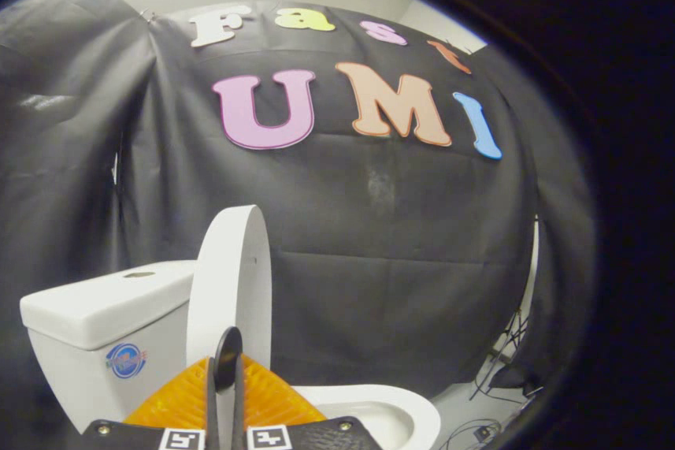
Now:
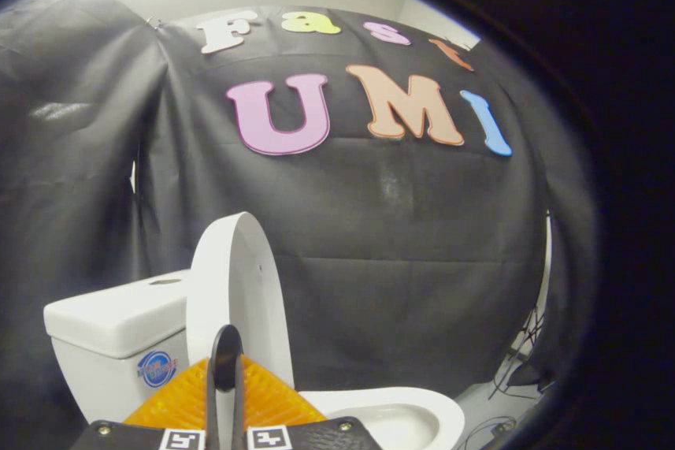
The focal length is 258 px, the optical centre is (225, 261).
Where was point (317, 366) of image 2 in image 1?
[293, 362]
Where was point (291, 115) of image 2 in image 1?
[276, 110]
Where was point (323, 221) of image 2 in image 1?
[302, 217]
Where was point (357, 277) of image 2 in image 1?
[335, 273]
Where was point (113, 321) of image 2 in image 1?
[84, 313]
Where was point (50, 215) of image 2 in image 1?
[30, 207]
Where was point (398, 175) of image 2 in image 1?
[381, 173]
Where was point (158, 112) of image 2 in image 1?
[143, 104]
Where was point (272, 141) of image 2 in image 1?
[255, 135]
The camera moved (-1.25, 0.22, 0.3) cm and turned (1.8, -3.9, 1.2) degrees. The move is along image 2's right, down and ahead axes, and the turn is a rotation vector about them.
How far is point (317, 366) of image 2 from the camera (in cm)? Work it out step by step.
Same point in image 1: (293, 362)
Lens distortion: too large to triangulate
Depth: about 68.8 cm
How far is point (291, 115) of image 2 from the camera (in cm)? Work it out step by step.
Same point in image 1: (276, 110)
Lens distortion: too large to triangulate
Depth: about 66.2 cm
